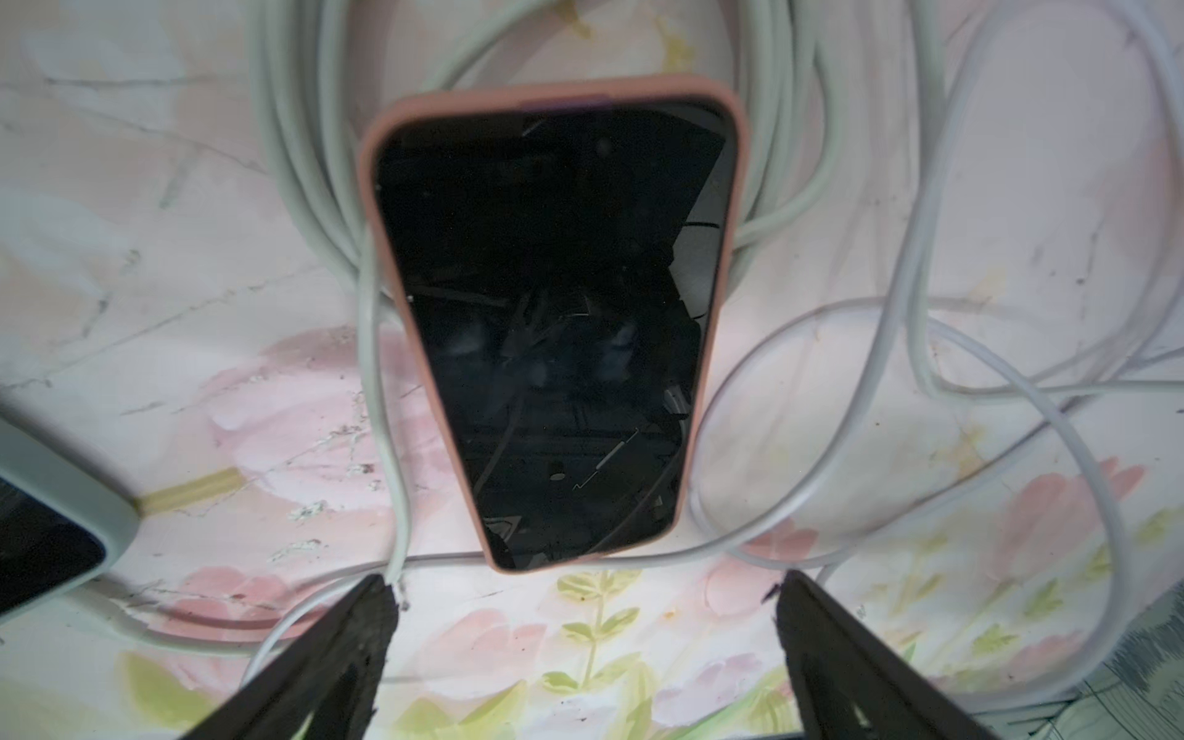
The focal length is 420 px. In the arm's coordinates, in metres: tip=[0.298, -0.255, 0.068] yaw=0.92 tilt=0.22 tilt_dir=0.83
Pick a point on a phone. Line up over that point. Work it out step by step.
Phone: pixel (550, 319)
Going straight down, the gripper lands at: (558, 477)
Gap right in the picture ≈ -0.002 m
Gap up in the picture ≈ 0.052 m
Picture right, in the arm's axes = (cos(yaw), sin(yaw)) = (cos(0.92), sin(0.92)) = (0.606, 0.796)
Picture up, in the arm's axes = (-sin(yaw), cos(yaw)) = (-0.796, 0.606)
Move = gap right × picture right + gap up × picture up = -0.002 × (0.606, 0.796) + 0.052 × (-0.796, 0.606) = (-0.043, 0.030) m
Target = tip + move = (0.298, -0.255) + (-0.043, 0.030) = (0.255, -0.225) m
Length of the move = √((-0.043)² + 0.030²) = 0.052 m
Lined up before moving (within 0.02 m)? 0.052 ≥ 0.02, so no
